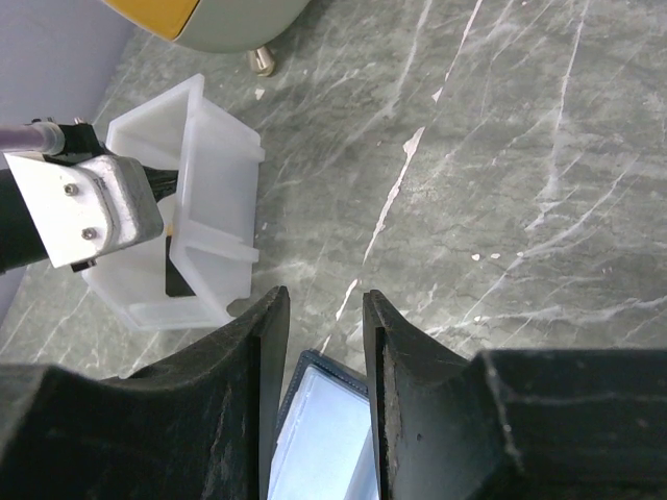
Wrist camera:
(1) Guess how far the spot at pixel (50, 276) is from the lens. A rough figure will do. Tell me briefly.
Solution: Somewhere near 0.53 m.
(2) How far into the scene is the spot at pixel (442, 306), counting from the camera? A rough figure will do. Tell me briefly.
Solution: Approximately 0.24 m.
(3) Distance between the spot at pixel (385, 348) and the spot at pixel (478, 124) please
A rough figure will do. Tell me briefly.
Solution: Somewhere around 0.21 m.
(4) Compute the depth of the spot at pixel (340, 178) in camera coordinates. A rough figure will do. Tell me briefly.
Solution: The spot at pixel (340, 178) sits about 0.31 m away.
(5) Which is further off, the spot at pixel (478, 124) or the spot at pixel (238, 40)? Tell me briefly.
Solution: the spot at pixel (238, 40)
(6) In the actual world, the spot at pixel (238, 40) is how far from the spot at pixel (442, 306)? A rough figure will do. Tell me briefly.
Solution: Roughly 0.26 m.
